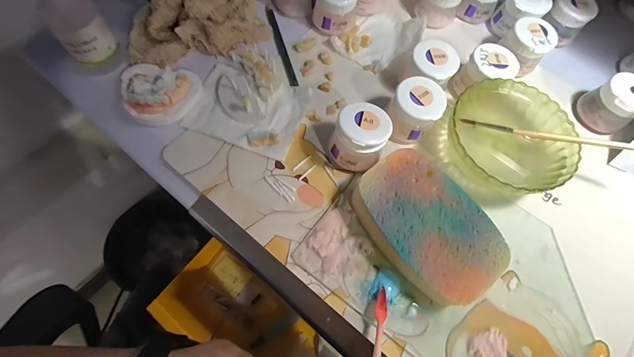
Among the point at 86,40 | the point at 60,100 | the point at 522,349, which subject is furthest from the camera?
the point at 60,100

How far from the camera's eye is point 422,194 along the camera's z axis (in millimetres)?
285

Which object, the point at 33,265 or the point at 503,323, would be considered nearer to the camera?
the point at 503,323

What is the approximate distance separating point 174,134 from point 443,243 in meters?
0.28

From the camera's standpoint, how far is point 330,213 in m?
0.30

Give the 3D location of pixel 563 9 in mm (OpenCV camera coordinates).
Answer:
(308, -211, 395)

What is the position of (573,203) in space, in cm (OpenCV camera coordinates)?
(27.1, 2.6, 33.4)

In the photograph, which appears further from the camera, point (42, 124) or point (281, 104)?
point (42, 124)

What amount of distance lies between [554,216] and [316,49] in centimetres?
32.2

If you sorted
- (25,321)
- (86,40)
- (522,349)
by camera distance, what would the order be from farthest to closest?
(25,321) → (86,40) → (522,349)

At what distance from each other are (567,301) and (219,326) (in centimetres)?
41.3

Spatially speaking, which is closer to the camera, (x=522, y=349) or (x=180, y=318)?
(x=522, y=349)

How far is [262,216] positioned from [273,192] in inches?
1.00

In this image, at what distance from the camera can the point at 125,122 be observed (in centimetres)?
34.2

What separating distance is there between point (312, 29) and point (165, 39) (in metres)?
0.18

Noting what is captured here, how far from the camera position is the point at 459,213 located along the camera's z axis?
28.1 cm

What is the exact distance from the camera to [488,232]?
27.6cm

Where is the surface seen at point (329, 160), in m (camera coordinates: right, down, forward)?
(0.013, -0.019, 0.330)

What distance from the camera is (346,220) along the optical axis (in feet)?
0.99

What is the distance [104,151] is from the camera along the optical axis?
68.6 centimetres

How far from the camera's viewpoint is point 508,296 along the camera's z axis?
11.40 inches

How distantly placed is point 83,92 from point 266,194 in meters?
0.26

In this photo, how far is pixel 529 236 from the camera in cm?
31.2
